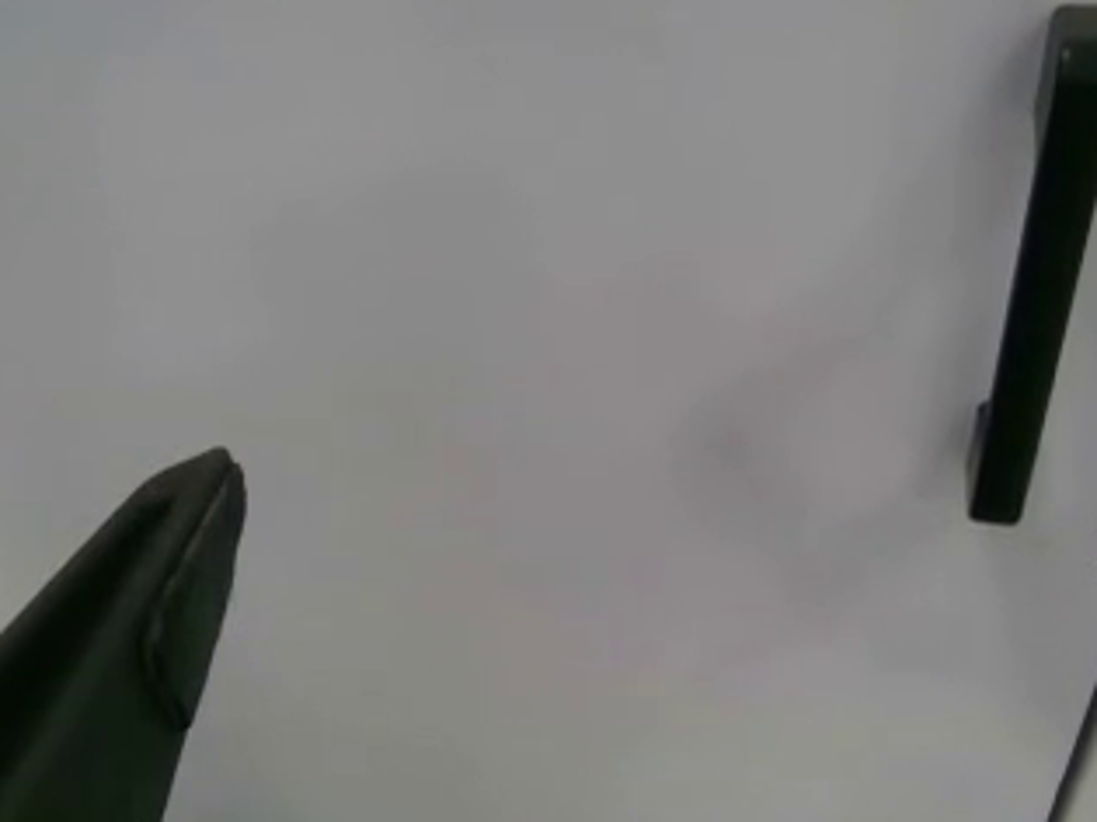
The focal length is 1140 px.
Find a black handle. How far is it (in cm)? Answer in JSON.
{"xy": [1084, 47], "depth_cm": 19.5}
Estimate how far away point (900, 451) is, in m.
0.273
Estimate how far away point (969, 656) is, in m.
0.304
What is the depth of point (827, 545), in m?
0.295
